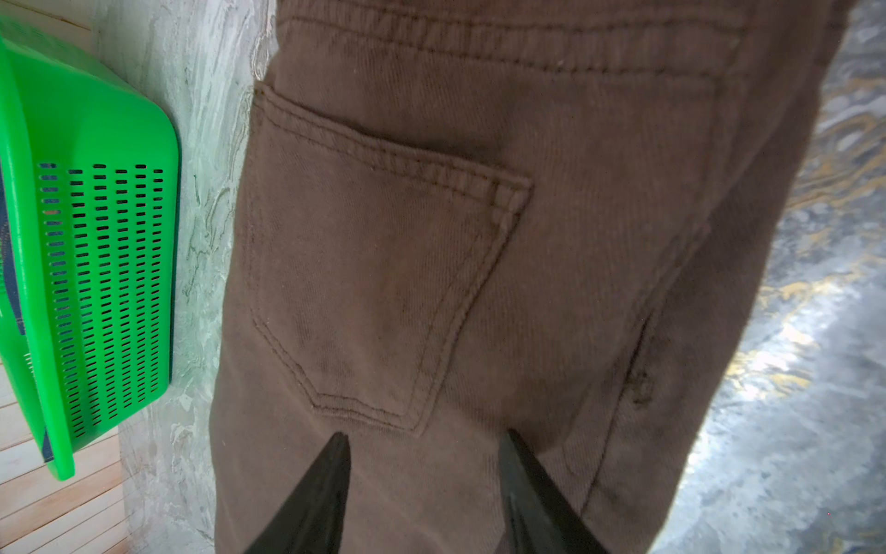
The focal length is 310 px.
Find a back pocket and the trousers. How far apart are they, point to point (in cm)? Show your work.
Back pocket: pixel (380, 225), depth ≈ 10.9 cm
Trousers: pixel (518, 171), depth ≈ 8.3 cm
Gap across the image ≈ 4.2 cm
Depth gap = 10.9 - 8.3 = 2.6 cm
Distance = √(gap across the image² + depth gap²) = √(4.2² + 2.6²) = 4.9 cm
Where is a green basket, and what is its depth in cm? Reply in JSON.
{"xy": [87, 139], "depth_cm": 19.9}
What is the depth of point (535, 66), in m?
0.076
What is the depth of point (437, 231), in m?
0.098
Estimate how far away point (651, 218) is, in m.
0.068
